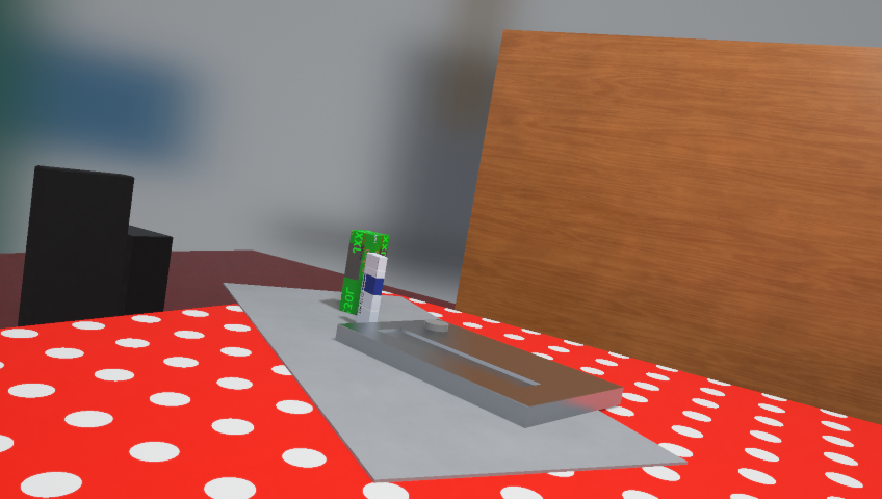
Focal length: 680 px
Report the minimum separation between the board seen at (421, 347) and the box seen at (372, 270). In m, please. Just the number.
0.018
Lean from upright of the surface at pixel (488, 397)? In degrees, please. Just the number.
0
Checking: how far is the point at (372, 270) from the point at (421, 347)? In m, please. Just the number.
0.111
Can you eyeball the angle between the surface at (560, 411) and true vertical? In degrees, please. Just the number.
0
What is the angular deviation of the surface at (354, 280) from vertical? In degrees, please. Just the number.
0
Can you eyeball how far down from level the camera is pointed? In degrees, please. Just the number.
6
